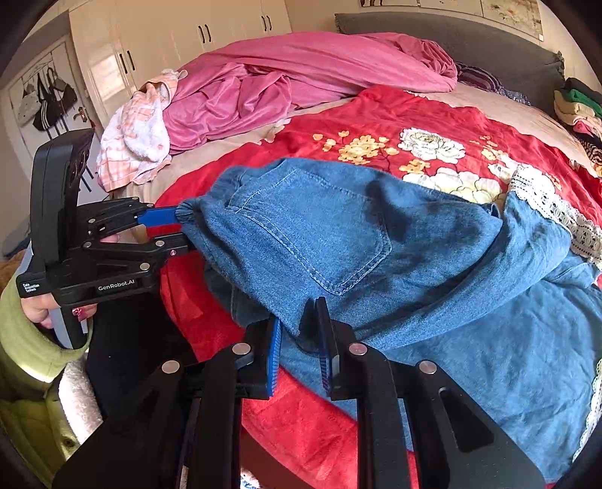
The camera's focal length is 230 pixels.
> The point at (142, 218) vs the point at (453, 254): is the first one farther from the camera? Return a boolean.
true
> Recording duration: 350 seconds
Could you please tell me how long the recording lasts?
The recording lasts 350 seconds.
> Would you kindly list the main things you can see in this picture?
I can see a bed with floral bedding, a denim item with lace trim, a bunched pink cloth, a checked cloth, a stack of folded clothes, cabinets and black grippers.
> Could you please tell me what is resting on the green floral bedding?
The floral bedding is actually red.
> The pink quilt at (301, 72) — depth in inches? No need to be exact.
Close to 21 inches.
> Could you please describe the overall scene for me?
This is a bedroom where a denim item is being handled on a bed with black grippers, one of them held by a person's hand. Bunched and folded fabrics lie around the bed. Light-coloured cabinets with dark handles stand in the background.
